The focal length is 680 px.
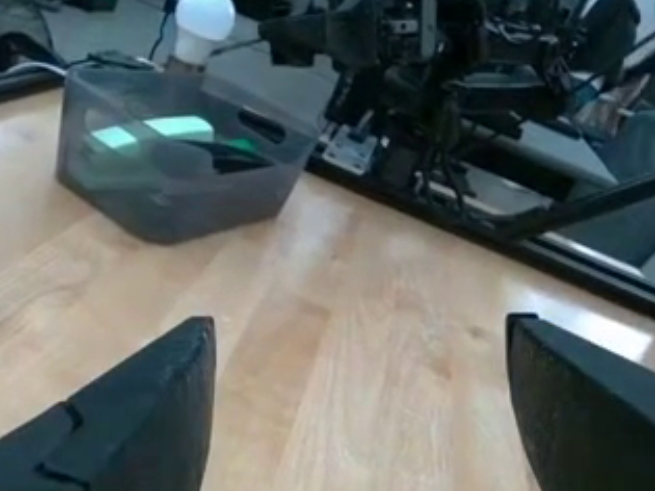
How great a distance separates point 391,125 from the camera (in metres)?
0.75

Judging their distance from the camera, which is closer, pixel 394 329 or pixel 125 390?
pixel 125 390

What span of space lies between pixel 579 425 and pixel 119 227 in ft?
1.42

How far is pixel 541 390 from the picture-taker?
0.10m

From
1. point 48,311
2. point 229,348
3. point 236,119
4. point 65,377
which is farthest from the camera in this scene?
point 236,119

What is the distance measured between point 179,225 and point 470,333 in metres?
0.24

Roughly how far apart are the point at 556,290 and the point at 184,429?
2.224 feet

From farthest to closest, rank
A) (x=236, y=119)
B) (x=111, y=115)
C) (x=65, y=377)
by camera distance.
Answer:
(x=236, y=119)
(x=111, y=115)
(x=65, y=377)

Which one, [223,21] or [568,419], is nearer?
[568,419]

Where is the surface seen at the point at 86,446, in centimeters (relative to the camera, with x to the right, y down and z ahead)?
(-2.3, 1.9, 6.4)

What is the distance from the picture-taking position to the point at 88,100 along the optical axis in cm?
46.4

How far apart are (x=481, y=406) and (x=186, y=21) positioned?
17.50 inches

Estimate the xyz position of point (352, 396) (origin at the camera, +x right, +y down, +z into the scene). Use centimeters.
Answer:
(1.4, 9.0, 40.7)

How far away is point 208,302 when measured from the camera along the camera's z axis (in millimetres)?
437

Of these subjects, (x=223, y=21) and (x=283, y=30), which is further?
(x=223, y=21)

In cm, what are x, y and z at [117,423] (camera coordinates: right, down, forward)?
(-2.2, 1.8, 6.9)

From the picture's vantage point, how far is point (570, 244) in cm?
80.9

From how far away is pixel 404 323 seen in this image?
51.6 cm

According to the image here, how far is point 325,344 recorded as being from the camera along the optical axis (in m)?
0.45

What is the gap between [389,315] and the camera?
520 mm

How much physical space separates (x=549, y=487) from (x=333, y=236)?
520mm

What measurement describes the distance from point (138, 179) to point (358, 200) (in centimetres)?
31.5

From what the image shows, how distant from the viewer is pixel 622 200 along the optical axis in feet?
2.33
